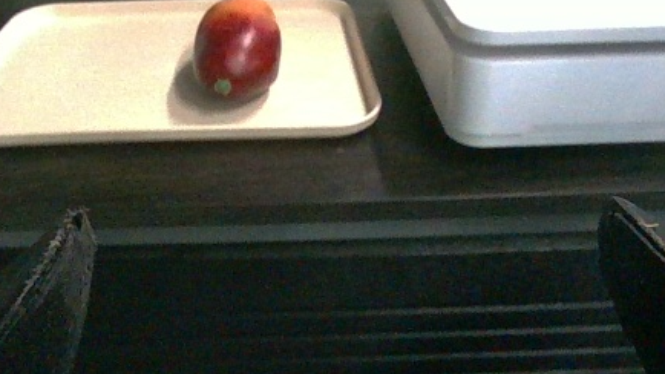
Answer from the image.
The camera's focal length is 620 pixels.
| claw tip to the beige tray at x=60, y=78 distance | 42 cm |
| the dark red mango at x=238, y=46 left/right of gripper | left |
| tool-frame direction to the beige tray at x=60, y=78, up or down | down |
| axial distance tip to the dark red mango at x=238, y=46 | 29 cm |
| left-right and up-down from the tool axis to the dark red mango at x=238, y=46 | left 4 cm and down 11 cm |
